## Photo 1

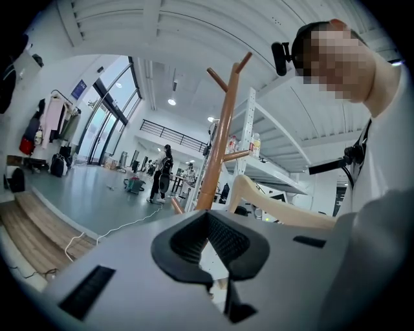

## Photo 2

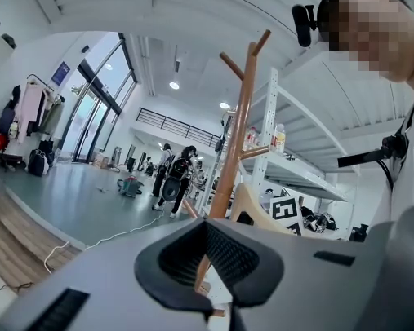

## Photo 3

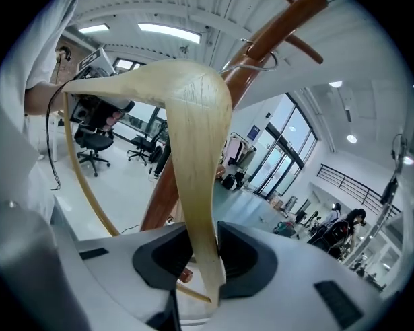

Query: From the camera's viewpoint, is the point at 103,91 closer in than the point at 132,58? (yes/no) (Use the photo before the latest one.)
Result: yes
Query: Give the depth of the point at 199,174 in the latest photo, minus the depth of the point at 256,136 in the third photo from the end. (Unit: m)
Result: -0.53 m
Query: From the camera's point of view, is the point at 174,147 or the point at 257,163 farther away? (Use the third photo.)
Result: the point at 257,163
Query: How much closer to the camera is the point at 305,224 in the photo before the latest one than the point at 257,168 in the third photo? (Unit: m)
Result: 3.10 m
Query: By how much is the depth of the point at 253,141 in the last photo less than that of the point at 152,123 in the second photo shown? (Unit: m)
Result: 2.78 m
